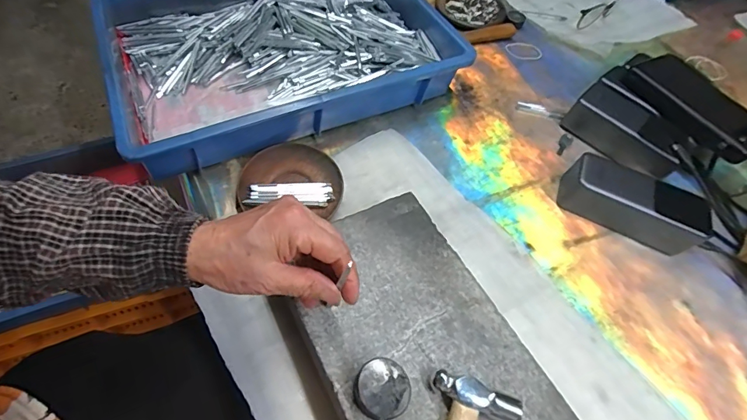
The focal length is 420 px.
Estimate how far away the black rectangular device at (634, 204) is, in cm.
45.8
